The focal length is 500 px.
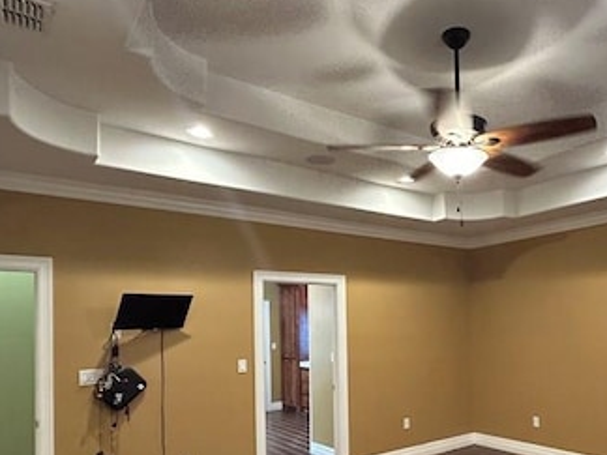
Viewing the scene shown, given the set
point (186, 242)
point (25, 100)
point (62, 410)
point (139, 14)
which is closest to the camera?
point (139, 14)

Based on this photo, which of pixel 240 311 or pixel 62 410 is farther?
pixel 240 311

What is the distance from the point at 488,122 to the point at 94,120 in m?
2.83

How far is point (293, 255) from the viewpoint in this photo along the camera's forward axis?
536cm

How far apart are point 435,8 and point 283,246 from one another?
120 inches

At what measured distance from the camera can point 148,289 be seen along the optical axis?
466 cm

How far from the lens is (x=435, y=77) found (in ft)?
11.2

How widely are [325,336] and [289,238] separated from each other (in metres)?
1.47

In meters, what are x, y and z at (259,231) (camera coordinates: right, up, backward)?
(-0.37, -0.09, -5.26)

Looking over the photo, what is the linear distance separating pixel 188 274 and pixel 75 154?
1409 millimetres

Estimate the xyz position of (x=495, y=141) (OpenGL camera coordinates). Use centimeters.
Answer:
(113, 49, -287)

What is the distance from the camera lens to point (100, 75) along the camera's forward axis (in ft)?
10.9

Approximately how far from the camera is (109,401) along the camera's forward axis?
13.8 feet

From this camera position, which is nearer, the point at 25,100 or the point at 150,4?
the point at 150,4

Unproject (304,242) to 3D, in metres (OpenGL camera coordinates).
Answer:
(0.06, -0.20, -5.46)

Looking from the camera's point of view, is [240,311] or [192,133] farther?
[240,311]

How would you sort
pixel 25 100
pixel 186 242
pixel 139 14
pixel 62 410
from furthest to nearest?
pixel 186 242, pixel 62 410, pixel 25 100, pixel 139 14

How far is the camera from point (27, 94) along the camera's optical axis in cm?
354

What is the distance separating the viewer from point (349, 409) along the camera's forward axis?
531 centimetres

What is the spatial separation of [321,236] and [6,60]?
3.01m

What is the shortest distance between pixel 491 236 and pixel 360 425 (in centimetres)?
292

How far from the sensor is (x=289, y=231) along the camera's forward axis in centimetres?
541

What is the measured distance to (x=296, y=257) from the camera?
5.38 metres
